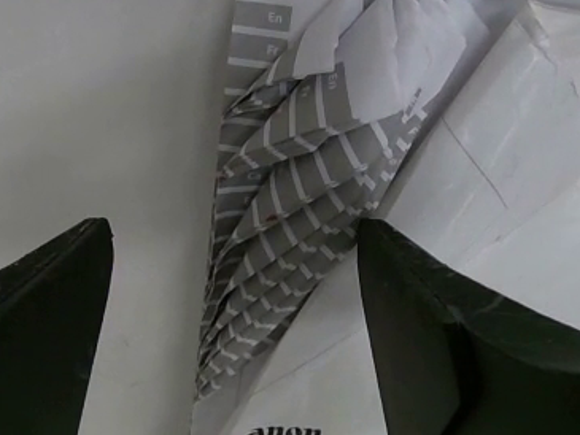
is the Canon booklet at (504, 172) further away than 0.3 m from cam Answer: no
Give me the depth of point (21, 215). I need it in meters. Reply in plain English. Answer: The z-distance from the camera to point (21, 215) is 0.187 m.
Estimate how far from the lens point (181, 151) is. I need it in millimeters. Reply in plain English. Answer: From the lens, point (181, 151) is about 178 mm away.
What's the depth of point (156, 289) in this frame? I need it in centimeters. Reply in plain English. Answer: Point (156, 289) appears at a camera distance of 19.7 cm.
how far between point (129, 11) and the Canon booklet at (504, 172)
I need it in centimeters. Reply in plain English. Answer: The distance from point (129, 11) to the Canon booklet at (504, 172) is 10.4 cm.
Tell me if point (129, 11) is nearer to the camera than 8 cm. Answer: no
